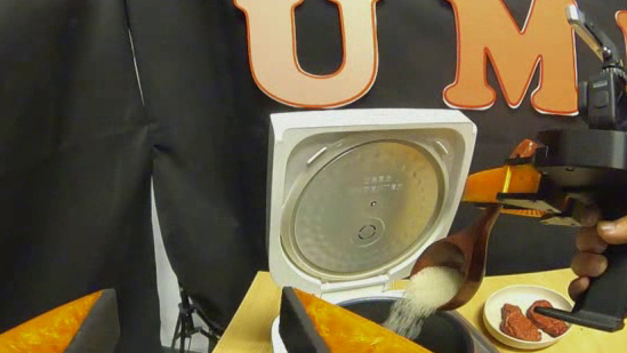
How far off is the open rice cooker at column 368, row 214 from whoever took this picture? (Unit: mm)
The open rice cooker at column 368, row 214 sits about 412 mm away.
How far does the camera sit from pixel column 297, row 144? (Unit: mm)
342 mm.
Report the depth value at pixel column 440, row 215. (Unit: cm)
I'd say 43.0 cm.
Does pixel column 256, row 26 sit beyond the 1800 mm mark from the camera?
Nope.
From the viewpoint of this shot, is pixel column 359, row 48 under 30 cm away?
Nope.
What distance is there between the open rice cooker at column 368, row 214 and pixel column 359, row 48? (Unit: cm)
45.5 cm or so.
